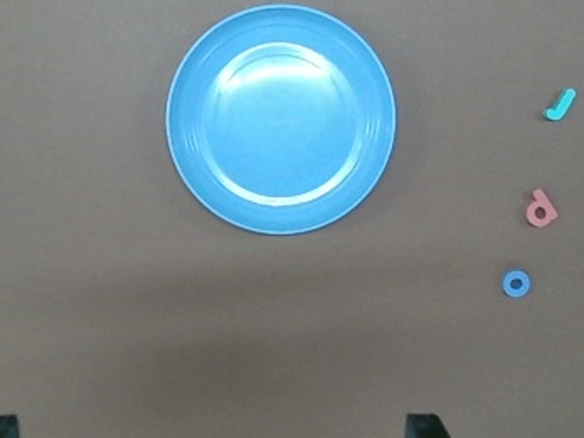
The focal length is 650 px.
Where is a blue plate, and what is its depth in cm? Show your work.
Position in the image: (281, 108)
Endpoints: (281, 5), (281, 233)
Apparent span = 233 - 5 = 228 px
Physical span ≈ 19.7 cm
Distance = focal length * physical span / apparent span = 650 * 19.7 / 228 = 56.2 cm
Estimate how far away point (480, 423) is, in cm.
61.8
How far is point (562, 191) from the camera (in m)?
0.60
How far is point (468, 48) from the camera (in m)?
0.58
